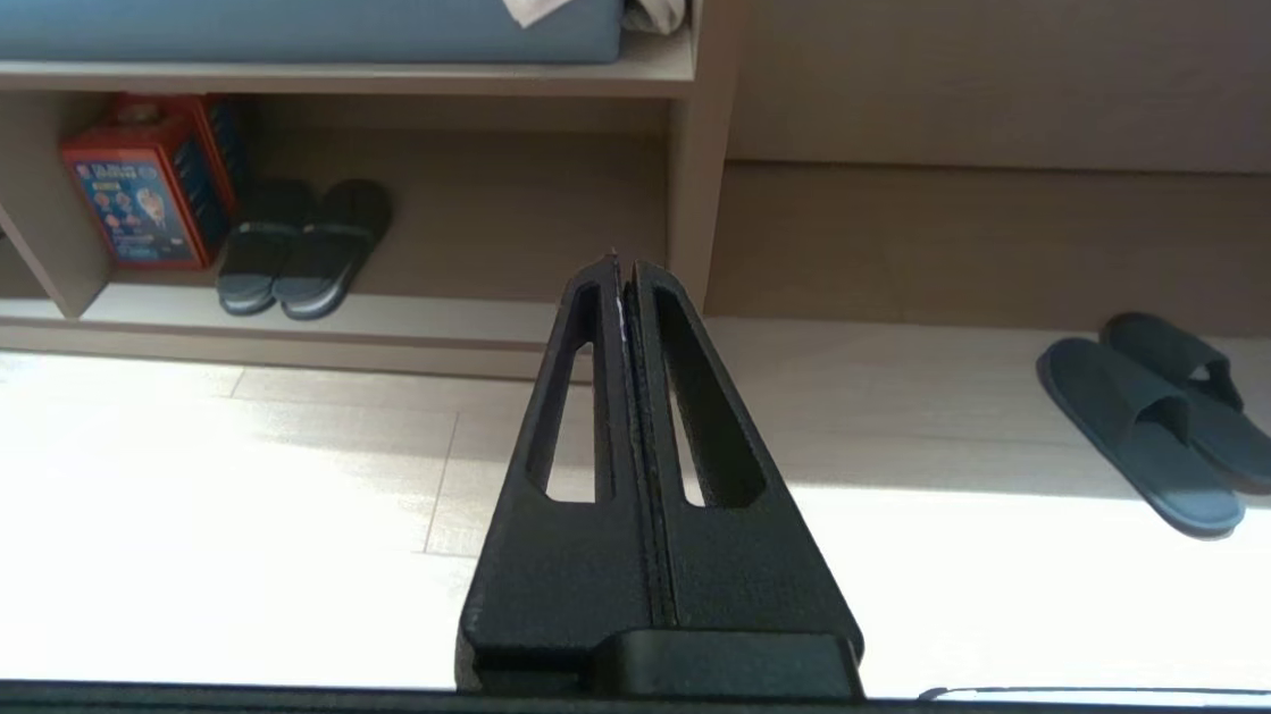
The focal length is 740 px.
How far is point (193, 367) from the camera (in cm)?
101.6
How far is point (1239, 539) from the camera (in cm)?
78.5
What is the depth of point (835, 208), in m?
1.206
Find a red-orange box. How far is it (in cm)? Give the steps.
Pixel: (139, 165)
Edge pixels: (118, 123), (190, 267)
Apparent size = sqrt((190 - 118)^2 + (267 - 123)^2) = 161 px
Real size: about 20.6 cm
Distance = focal length * real size / apparent size = 740 * 20.6 / 161 = 94.7 cm
